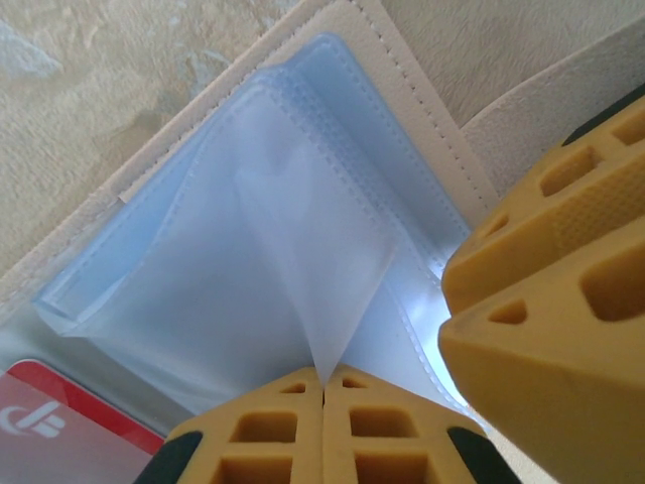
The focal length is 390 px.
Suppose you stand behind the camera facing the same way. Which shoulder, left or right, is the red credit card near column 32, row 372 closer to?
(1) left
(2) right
1
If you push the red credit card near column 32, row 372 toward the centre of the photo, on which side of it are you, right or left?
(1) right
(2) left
2
